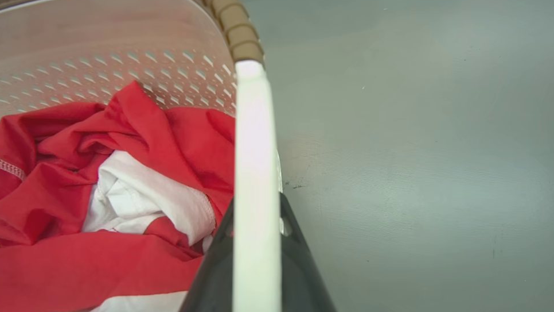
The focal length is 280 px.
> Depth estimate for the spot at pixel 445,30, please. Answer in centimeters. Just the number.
36
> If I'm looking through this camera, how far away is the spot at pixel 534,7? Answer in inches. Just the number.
15
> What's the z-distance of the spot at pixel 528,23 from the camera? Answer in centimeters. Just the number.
38
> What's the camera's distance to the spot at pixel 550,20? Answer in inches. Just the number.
15
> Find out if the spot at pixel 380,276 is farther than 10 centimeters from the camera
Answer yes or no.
Yes.
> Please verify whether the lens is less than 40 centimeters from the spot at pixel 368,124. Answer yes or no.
Yes.
